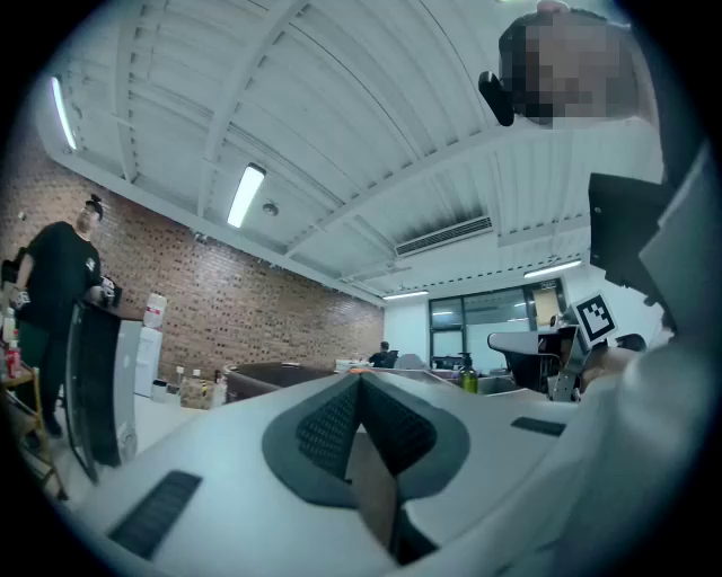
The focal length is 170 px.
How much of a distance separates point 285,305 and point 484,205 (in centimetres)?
415.8

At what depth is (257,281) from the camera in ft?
10.352

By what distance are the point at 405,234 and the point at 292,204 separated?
6.865ft

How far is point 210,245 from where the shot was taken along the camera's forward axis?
257.6cm

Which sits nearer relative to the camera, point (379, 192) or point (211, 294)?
point (379, 192)

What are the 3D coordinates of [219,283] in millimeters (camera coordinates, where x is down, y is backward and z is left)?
(-56, -2619, 2694)

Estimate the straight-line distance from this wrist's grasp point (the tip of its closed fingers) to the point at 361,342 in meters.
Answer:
4.935

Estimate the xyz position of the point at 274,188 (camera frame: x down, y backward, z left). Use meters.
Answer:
(-1.517, -2.242, 1.375)

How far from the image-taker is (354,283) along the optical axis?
4920 mm

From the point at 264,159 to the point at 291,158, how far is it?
0.399 metres

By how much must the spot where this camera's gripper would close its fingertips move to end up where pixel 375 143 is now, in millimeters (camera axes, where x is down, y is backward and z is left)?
(-1690, -1491, -124)

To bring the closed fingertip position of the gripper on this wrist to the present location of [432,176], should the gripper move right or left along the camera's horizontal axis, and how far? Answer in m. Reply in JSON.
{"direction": "right", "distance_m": 0.890}

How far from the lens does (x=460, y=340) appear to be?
15.932ft

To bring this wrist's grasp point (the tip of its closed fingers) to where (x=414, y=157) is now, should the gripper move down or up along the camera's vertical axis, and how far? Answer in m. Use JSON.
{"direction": "up", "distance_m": 1.544}

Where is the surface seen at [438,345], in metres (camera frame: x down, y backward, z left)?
(1.959, -5.181, -2.471)

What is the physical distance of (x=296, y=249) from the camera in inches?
135.20

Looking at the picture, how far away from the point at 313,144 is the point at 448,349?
603.9 centimetres

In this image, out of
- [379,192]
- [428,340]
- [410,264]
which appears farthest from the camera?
[428,340]

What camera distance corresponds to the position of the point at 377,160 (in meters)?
1.803

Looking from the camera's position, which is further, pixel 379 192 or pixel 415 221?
pixel 415 221

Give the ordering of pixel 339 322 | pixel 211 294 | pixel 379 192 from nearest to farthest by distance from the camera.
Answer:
1. pixel 379 192
2. pixel 211 294
3. pixel 339 322

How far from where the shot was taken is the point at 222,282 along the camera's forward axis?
104.98 inches

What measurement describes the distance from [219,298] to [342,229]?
263.0 centimetres

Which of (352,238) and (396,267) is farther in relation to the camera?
(396,267)

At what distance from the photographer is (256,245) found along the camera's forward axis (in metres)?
3.221

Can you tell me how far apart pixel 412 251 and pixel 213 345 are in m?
3.983

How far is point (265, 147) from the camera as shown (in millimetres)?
1632
